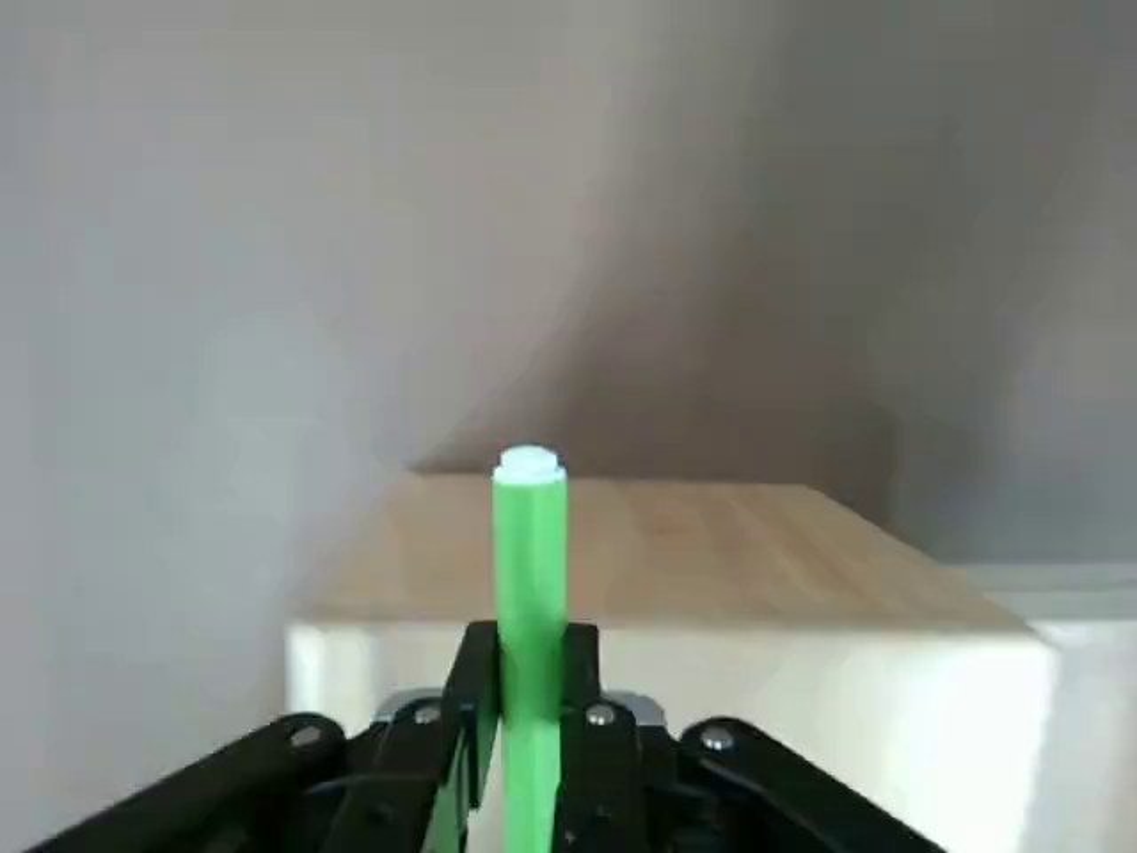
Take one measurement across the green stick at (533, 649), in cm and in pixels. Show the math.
Physical size ~ 1.2 cm
Opposite edges: (501, 649), (560, 649)
Size in pixels = 560 - 501 = 59 px
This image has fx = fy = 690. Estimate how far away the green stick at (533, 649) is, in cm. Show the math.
Distance from the camera = focal length * physical size / size in pixels = 690 * 1.2 / 59 = 14.0 cm
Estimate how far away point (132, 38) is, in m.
0.38
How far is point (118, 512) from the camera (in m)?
0.42
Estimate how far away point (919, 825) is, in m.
0.24
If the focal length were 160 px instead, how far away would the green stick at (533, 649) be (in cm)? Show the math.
Distance from the camera = focal length * physical size / size in pixels = 160 * 1.2 / 59 = 3.3 cm
